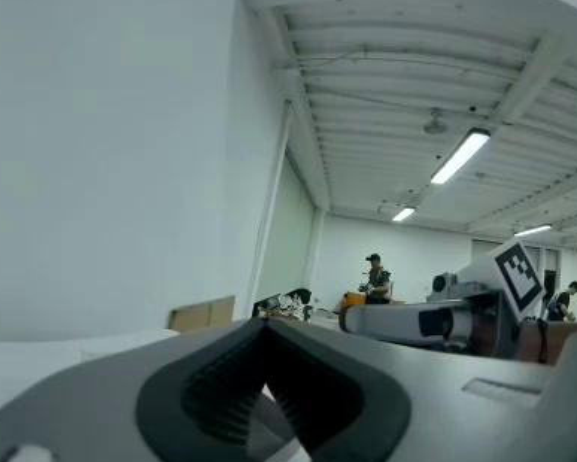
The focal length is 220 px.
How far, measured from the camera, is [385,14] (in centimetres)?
107.4

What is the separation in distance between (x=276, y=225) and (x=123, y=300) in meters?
2.333

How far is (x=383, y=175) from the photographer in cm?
360.7

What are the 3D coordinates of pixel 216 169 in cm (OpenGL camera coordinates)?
(-35.4, 30.7, -105.2)

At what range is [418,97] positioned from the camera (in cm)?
176.3

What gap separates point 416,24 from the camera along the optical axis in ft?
3.551

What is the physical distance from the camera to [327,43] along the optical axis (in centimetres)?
142.8

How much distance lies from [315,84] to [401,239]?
461.8 cm

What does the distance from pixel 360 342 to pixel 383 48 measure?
2046mm

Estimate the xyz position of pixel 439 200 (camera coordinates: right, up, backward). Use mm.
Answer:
(2994, 546, -4069)

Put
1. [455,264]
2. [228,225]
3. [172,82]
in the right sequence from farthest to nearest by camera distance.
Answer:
1. [455,264]
2. [228,225]
3. [172,82]

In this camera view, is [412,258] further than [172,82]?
Yes

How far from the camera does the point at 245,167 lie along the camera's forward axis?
53.12 inches

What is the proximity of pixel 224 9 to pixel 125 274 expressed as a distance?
1287 mm

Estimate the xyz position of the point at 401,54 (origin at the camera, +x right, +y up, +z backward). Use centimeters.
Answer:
(91.8, 133.1, -136.0)

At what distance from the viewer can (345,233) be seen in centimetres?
554.8

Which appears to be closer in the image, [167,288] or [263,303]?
[167,288]

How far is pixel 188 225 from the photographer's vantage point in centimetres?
91.7

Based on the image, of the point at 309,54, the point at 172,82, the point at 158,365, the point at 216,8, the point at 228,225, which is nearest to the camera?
the point at 158,365

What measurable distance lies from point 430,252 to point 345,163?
11.754 feet

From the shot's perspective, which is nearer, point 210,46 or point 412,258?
point 210,46

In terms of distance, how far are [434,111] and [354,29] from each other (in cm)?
118.0

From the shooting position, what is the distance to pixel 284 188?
2.981m
